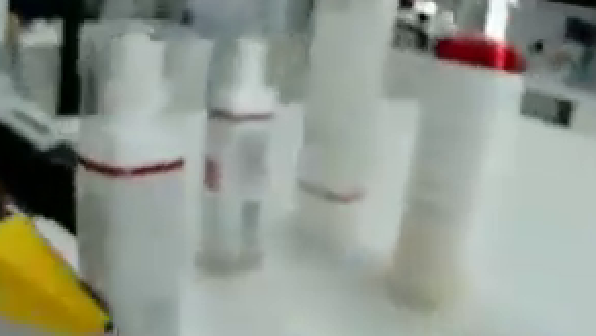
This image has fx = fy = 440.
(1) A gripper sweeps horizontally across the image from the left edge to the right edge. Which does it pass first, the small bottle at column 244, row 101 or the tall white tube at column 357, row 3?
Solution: the small bottle
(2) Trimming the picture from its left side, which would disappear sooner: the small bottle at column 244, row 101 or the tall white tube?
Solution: the small bottle
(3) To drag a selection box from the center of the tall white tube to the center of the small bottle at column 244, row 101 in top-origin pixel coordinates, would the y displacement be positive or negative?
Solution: positive
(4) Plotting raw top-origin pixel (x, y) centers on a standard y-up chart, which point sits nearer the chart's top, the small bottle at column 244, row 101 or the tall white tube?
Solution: the small bottle
